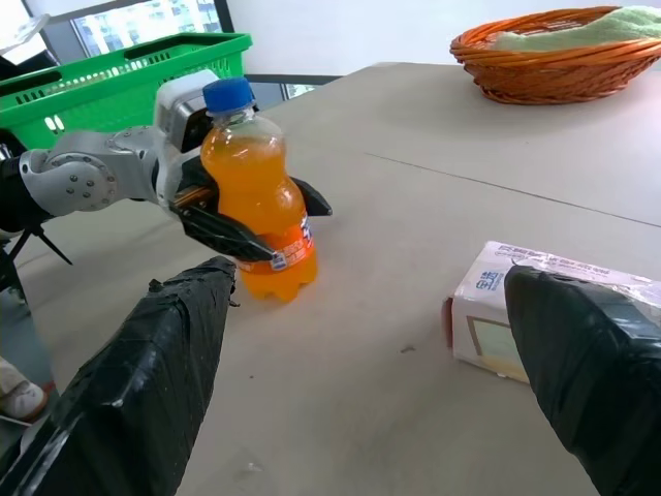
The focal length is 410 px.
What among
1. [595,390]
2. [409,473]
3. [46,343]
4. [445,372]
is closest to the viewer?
[595,390]

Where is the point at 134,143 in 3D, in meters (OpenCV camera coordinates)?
(-0.151, -0.084, 0.322)

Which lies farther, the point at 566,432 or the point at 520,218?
the point at 520,218

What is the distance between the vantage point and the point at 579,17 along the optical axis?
1.846 ft

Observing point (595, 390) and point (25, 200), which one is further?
point (25, 200)

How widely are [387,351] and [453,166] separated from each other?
250 mm

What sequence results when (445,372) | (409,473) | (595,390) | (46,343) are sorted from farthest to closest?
1. (46,343)
2. (445,372)
3. (409,473)
4. (595,390)

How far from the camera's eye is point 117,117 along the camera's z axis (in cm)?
62.1

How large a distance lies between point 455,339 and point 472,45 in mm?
508

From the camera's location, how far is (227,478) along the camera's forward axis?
0.20 metres

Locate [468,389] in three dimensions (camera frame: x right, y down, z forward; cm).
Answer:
(7.7, 7.5, 22.0)

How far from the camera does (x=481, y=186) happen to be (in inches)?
15.14

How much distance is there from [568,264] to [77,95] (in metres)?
0.64

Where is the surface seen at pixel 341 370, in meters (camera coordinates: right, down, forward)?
(0.010, 0.073, 0.246)

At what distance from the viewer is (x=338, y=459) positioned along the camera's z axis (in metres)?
0.20

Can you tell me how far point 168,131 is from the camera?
278 millimetres

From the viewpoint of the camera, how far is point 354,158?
0.49 m

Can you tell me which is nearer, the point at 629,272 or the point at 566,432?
the point at 566,432

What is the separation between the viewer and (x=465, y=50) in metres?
0.52

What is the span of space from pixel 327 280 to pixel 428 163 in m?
0.20

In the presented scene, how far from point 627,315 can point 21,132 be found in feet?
2.27

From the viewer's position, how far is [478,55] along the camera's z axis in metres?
0.49

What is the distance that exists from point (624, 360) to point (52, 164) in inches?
14.55
